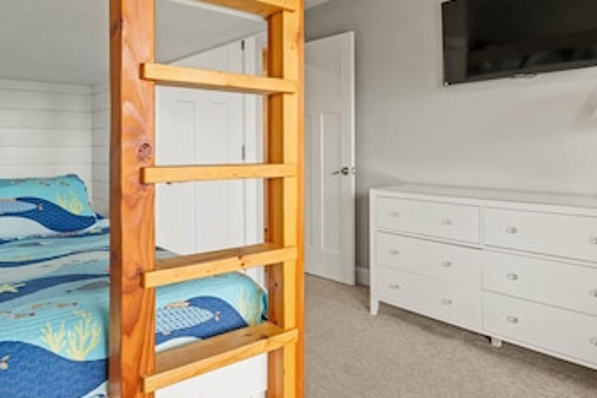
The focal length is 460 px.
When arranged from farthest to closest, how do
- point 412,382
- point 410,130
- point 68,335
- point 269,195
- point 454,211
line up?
point 410,130
point 454,211
point 412,382
point 269,195
point 68,335

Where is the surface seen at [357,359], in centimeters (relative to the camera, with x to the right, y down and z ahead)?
(29, 82, 253)

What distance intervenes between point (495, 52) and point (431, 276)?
1433 millimetres

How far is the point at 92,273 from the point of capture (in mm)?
1597

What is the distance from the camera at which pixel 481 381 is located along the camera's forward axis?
7.74 ft

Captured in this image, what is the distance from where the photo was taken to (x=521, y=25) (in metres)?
2.78

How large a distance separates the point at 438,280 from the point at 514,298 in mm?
417

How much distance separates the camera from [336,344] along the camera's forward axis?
272 centimetres

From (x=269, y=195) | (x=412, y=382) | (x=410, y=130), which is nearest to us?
(x=269, y=195)

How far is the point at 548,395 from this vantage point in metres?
2.27

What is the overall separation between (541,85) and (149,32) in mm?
2542

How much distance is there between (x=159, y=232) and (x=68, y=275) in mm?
1756

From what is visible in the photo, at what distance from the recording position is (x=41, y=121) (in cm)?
291

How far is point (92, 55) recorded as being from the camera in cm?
209

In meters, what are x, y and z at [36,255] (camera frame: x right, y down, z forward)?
(-1.10, 0.23, 1.85)

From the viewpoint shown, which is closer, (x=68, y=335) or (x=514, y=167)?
(x=68, y=335)

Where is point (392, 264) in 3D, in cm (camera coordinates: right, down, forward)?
(58, 40, 307)

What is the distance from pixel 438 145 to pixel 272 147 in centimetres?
222

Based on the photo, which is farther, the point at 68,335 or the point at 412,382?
the point at 412,382

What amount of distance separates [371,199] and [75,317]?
2258mm

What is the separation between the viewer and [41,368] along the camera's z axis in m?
1.04

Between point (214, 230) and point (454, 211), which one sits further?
point (214, 230)

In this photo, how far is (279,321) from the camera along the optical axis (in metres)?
1.45
